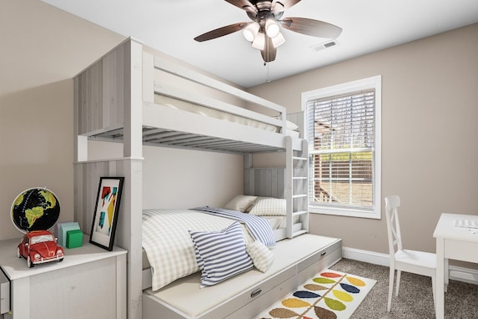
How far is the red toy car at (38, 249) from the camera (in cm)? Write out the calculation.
Edge pixels: (17, 250), (63, 250)
Real size ≈ 26.1 cm
Size in the image = 63 − 17 = 46 px
Focal length ≈ 260 px
Distance = focal length × real size / size in the image = 260 × 26.1 / 46 = 147.5 cm
